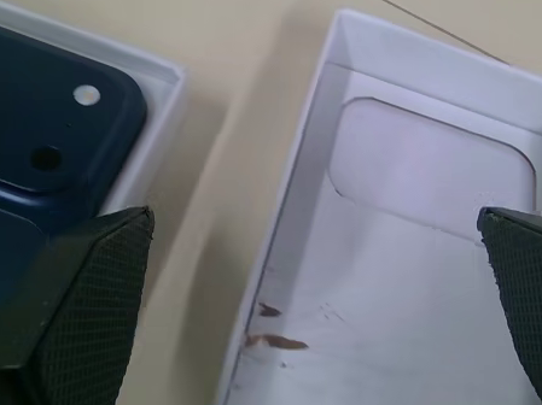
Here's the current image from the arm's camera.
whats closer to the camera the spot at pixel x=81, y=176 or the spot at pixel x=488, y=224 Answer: The spot at pixel x=488, y=224, it seems.
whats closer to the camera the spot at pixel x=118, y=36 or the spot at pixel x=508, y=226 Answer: The spot at pixel x=508, y=226, it seems.
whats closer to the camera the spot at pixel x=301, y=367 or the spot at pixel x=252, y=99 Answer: The spot at pixel x=301, y=367, it seems.
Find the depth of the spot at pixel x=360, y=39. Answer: 149 millimeters, roughly.
